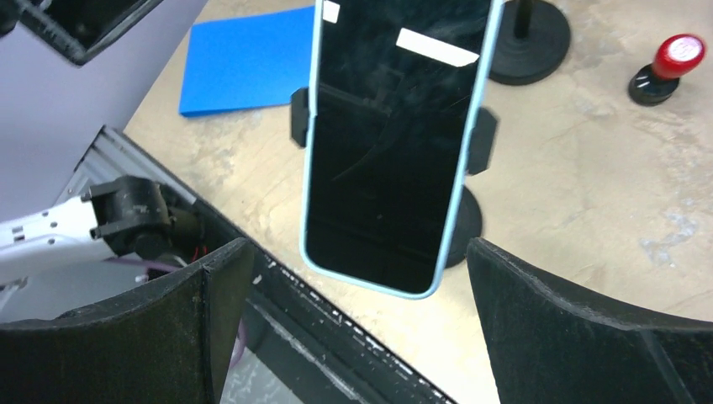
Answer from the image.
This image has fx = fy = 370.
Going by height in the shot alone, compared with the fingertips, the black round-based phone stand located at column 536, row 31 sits higher.
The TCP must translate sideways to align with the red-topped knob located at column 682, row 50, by 28.9 cm to the right.
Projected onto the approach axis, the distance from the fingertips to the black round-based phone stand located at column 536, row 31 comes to 34.8 cm.
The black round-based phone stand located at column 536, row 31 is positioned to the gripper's right.
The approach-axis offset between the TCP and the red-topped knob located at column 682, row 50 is 23.3 cm.
